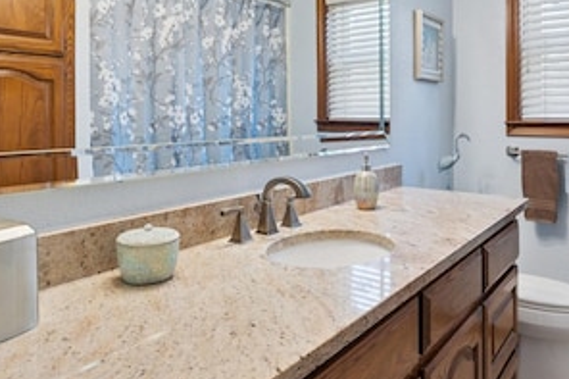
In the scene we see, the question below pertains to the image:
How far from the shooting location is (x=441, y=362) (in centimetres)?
117

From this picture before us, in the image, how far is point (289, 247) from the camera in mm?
1363

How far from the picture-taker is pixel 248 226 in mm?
1332

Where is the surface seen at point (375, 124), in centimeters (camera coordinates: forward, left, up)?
(198, -36, 27)

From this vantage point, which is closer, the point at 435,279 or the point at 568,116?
the point at 435,279

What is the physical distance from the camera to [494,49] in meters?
2.52

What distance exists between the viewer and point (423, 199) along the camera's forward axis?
1.83 metres

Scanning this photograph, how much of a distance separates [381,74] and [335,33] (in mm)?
305

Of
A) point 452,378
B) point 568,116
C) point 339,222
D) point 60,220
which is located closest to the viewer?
point 60,220

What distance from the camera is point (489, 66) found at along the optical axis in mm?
2553

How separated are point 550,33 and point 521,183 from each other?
74 cm

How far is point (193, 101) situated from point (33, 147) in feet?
1.41

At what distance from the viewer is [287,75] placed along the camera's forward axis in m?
1.59

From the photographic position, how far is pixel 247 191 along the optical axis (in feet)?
4.72

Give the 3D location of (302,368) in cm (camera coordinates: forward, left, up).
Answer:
(70, -3, -23)

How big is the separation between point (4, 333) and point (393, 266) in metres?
0.69

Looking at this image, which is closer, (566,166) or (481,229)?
(481,229)

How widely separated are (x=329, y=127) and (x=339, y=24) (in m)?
0.38

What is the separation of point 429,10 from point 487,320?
1.52 meters

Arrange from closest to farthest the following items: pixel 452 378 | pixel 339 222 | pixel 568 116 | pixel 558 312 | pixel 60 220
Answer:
pixel 60 220
pixel 452 378
pixel 339 222
pixel 558 312
pixel 568 116

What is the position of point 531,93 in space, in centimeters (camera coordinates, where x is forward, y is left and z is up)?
(246, -123, 49)

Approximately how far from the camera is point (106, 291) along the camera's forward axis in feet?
3.07

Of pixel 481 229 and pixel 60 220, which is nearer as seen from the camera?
pixel 60 220
